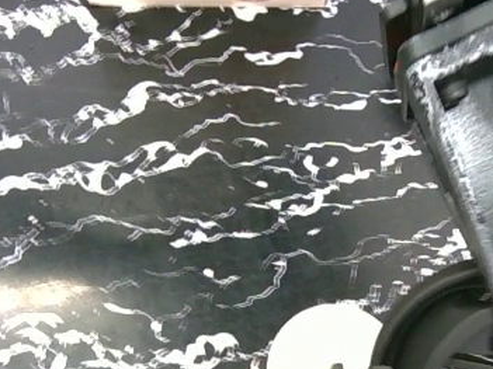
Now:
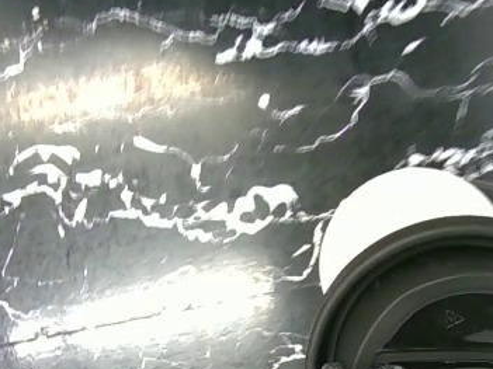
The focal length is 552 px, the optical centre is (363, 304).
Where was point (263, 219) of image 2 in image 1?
[208, 360]
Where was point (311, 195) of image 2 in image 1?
[246, 340]
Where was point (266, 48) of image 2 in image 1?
[209, 237]
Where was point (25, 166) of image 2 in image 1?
[14, 330]
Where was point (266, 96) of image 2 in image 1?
[210, 269]
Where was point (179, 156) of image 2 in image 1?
[141, 316]
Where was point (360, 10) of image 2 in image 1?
[276, 210]
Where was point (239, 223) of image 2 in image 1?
[191, 365]
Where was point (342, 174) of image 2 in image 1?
[269, 322]
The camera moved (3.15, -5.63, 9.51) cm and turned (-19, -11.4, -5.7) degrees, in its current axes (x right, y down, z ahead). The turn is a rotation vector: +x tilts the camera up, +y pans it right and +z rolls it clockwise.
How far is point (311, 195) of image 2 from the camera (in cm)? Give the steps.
In image 1: (246, 340)
Lens distortion: small
Without the rotation = (246, 340) rotated by (19, 11.4, 5.7) degrees = (362, 148)
Disparity in x = 362 - 311 = 51 px
Pixels from centre = 362 - 363 = -1 px
Depth = (focal length · move right - pixels from centre · move ahead) / disparity = (552 · 3.15 - (-1) · 9.51) / 51 = (1738.8 - (-9.51)) / 51 = 1748.31 / 51 = 34.3 cm
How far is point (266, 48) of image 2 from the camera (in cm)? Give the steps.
In image 1: (209, 237)
Lens distortion: small
Without the rotation = (209, 237) rotated by (19, 11.4, 5.7) degrees = (331, 31)
Disparity in x = 331 - 266 = 65 px
Pixels from centre = 331 - 363 = -32 px
Depth = (focal length · move right - pixels from centre · move ahead) / disparity = (552 · 3.15 - (-32) · 9.51) / 65 = (1738.8 - (-304.32)) / 65 = 2043.12 / 65 = 31.4 cm
